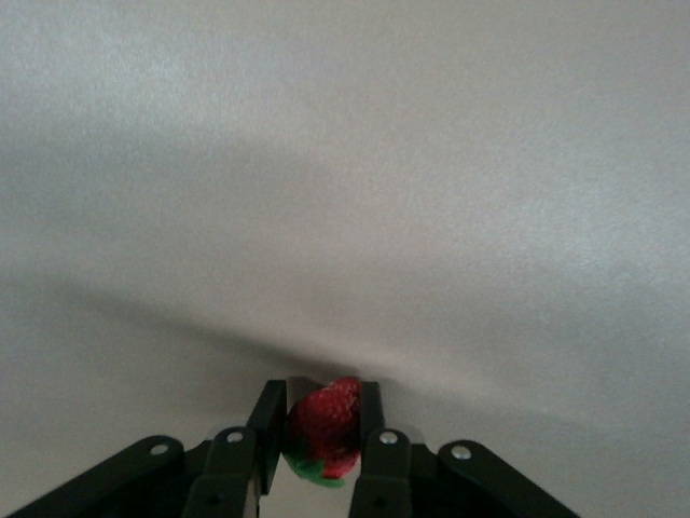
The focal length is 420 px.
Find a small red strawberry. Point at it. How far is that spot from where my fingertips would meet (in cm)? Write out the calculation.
Where the fingertips would meet: at (322, 421), depth ≈ 16.4 cm
Small red strawberry: at (321, 431), depth ≈ 13.5 cm
Forward = object depth − fingertip depth = 13.5 − 16.4 = -2.9 cm
Right of the fingertips ≈ 0.2 cm
Down from the fingertips ≈ -0.8 cm
Total distance = √(forward² + right² + down²) = √((-2.9)² + 0.2² + (-0.8)²) = 3.0 cm
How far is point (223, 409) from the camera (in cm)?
16.5
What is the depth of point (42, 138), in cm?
14.9
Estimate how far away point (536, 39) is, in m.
0.142
